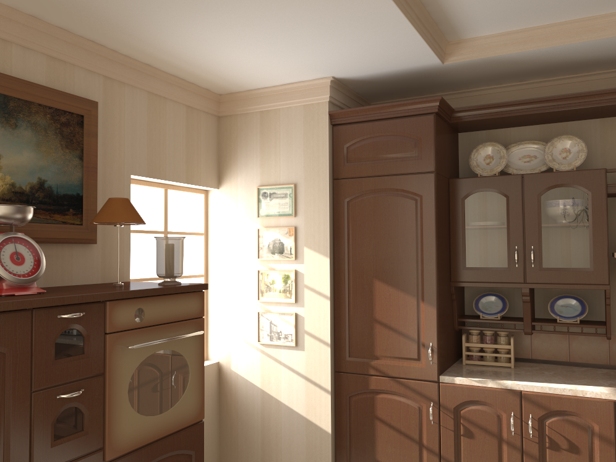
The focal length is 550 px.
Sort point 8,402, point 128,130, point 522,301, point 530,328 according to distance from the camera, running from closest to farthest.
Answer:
point 8,402
point 128,130
point 530,328
point 522,301

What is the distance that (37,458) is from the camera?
5.92ft

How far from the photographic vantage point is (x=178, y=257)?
2512 millimetres

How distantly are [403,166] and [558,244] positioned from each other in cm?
92

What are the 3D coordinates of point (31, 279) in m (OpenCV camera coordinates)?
(-0.99, 0.17, 1.96)

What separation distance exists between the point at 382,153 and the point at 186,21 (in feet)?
4.16

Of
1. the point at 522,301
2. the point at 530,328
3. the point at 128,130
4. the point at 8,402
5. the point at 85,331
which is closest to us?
the point at 8,402

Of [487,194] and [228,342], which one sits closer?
[487,194]

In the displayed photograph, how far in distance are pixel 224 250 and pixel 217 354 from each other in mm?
669

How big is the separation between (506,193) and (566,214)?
0.32m

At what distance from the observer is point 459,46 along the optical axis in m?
2.90

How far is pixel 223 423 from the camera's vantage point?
347 cm

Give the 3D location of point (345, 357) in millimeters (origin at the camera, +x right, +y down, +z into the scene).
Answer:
(214, 725, 3137)

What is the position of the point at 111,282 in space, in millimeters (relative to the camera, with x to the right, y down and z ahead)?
(-976, 255, 2725)

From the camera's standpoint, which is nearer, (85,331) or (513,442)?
(85,331)

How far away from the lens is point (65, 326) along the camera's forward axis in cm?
192

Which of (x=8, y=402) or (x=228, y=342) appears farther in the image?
(x=228, y=342)

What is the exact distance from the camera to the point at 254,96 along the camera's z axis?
3.40 m

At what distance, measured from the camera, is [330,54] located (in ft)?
9.18

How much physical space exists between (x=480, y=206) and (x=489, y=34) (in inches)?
36.3

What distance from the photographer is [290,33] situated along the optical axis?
2518 mm

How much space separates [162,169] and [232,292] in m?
0.90

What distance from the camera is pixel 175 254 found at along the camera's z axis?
98.5 inches
